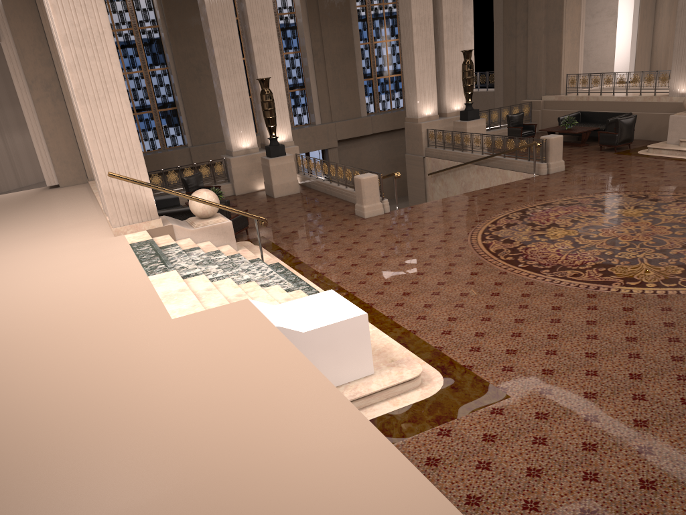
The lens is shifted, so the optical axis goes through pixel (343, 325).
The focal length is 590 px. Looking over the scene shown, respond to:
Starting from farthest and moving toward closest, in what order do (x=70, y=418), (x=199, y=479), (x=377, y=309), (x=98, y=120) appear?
(x=98, y=120) → (x=377, y=309) → (x=70, y=418) → (x=199, y=479)

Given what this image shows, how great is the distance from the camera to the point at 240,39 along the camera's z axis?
2171 cm

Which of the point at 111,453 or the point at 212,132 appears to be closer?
the point at 111,453

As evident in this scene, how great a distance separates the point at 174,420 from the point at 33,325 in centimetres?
286

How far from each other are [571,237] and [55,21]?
8087 millimetres

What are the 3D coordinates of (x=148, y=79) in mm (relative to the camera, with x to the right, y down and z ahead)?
(-6867, -8666, 20825)

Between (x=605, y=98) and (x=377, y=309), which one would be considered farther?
(x=605, y=98)

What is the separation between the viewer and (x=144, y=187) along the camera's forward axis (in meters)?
8.98

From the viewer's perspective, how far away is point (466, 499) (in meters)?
4.35

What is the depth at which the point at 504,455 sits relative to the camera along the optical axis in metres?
4.75

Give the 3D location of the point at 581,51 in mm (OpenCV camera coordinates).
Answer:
(7866, -9020, 19494)

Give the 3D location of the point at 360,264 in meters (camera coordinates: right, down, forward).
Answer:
(0.27, -0.97, 9.47)

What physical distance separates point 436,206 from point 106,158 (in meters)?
6.49

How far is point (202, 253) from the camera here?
28.1ft

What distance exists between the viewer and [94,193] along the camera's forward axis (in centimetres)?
1215

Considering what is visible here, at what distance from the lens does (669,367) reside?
18.5ft

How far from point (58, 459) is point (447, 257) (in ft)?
22.3

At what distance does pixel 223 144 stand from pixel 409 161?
7.37 metres

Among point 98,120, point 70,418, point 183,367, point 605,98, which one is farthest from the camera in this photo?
point 605,98

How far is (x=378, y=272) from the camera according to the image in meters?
9.03

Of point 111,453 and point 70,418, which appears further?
point 70,418

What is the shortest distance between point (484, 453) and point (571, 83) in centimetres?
1704

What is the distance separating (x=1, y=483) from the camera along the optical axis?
357cm
